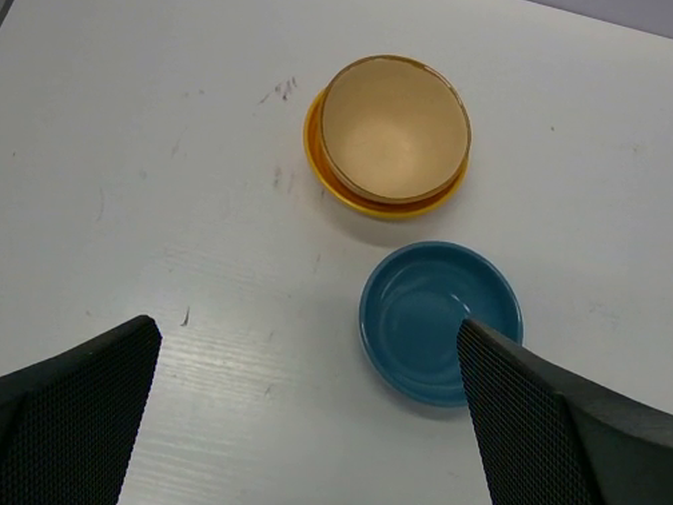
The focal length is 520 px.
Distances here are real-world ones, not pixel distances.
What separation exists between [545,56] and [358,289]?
299mm

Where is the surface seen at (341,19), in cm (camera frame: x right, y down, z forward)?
(0.4, -21.4, 48.5)

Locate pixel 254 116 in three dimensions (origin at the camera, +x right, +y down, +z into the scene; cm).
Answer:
(-6.9, -11.3, 44.0)

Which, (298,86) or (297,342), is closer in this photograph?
(297,342)

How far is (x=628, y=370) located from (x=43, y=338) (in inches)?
17.36

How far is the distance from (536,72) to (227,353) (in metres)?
0.379

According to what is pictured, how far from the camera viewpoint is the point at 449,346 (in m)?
0.390

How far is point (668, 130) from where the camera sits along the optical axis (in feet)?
1.627

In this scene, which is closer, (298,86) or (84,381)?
(84,381)

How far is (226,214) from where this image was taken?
40.8 centimetres

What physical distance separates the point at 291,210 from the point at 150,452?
0.204m

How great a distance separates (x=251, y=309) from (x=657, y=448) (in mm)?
341

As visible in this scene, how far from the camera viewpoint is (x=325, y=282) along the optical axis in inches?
15.78

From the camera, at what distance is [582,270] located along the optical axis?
43.6 centimetres

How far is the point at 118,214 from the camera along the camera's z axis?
0.396m

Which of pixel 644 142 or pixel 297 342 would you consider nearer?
pixel 297 342

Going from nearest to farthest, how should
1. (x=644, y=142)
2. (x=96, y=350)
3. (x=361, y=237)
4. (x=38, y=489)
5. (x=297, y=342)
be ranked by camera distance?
1. (x=38, y=489)
2. (x=96, y=350)
3. (x=297, y=342)
4. (x=361, y=237)
5. (x=644, y=142)

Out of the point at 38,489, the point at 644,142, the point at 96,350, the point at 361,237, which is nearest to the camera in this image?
the point at 38,489

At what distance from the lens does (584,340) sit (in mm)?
416

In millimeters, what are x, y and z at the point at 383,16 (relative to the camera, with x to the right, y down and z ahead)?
(44, -220, 493)

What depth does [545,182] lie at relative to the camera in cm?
45.9

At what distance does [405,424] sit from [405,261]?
0.118 metres

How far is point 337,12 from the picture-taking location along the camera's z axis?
487mm
